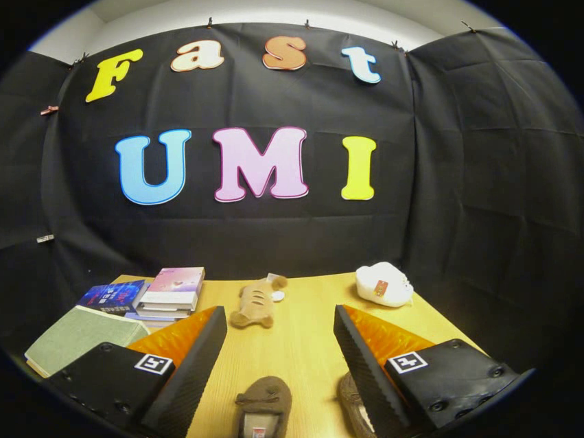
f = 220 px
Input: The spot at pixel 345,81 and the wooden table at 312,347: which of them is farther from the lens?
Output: spot at pixel 345,81
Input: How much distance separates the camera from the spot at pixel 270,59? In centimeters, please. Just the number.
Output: 70.8
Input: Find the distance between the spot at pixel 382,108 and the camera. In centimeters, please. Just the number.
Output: 84.7
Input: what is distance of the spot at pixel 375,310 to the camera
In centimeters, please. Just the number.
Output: 56.5
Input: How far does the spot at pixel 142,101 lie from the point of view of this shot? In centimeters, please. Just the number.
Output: 64.6
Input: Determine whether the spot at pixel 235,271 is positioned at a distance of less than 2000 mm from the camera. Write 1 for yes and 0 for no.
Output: 1
